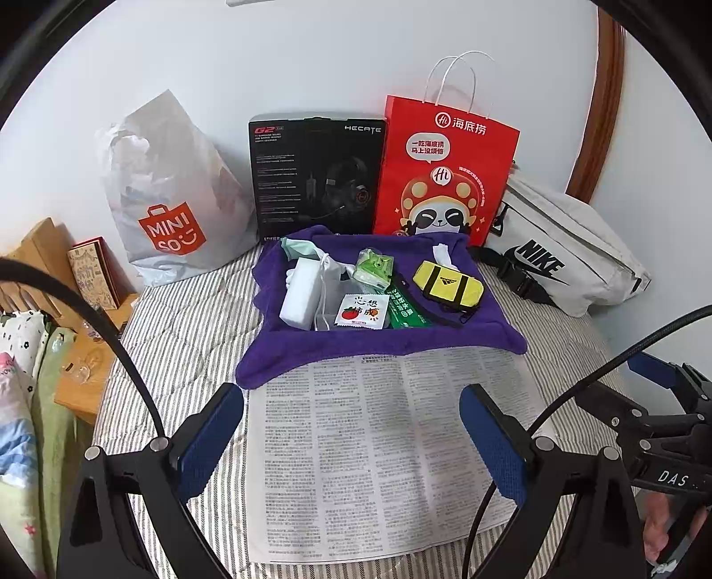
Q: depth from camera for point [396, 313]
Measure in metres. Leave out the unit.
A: 0.378
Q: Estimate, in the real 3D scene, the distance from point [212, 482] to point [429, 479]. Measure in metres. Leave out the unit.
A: 0.231
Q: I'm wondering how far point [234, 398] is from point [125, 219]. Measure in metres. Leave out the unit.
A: 0.380
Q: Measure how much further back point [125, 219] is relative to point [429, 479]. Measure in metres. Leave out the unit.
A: 0.044
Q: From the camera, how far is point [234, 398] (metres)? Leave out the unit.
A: 0.099
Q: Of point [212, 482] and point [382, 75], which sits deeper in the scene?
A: point [382, 75]
